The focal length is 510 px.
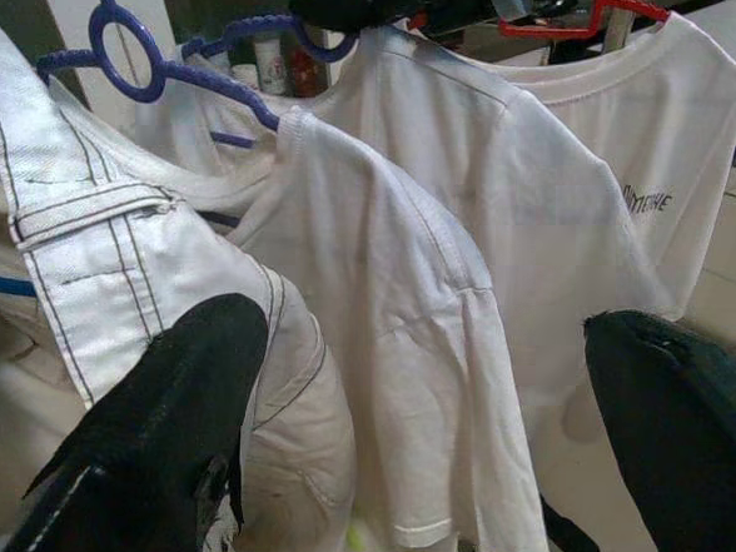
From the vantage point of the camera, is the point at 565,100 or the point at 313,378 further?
the point at 565,100

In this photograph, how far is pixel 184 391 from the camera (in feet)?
0.225

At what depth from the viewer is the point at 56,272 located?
6.40 inches

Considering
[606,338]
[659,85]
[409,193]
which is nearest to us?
[606,338]

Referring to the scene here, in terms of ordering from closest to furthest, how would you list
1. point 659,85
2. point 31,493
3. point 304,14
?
point 31,493, point 304,14, point 659,85

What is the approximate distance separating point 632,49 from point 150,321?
40.7 centimetres

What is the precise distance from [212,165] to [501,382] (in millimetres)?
233

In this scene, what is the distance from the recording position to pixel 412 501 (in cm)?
29.8

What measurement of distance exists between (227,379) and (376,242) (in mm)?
153

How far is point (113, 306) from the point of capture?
171mm

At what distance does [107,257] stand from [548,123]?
23.1cm

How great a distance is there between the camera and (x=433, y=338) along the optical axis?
25.1 centimetres

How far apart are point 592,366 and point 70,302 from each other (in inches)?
6.04

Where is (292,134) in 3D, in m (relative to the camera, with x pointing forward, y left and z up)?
(0.224, 0.033, 0.061)

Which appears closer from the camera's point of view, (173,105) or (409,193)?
(409,193)

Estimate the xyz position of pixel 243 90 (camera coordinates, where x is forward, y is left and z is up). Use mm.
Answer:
(228, 55, 81)

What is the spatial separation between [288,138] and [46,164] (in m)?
0.093

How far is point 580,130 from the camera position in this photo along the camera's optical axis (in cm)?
43.4

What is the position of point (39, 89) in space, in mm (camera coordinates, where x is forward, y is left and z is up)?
(175, 110, 63)

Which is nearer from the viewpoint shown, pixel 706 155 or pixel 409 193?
pixel 409 193

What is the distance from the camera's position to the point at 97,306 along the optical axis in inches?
6.63

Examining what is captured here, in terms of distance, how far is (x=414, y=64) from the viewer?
285 mm

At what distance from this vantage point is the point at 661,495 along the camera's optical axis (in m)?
0.073
